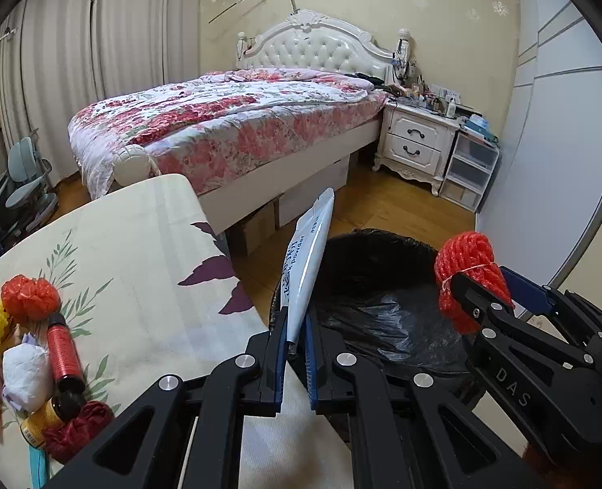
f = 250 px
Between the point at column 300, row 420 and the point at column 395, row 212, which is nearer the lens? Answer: point at column 300, row 420
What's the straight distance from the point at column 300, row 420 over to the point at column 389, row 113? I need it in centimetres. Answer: 183.9
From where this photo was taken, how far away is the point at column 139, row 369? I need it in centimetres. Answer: 12.7
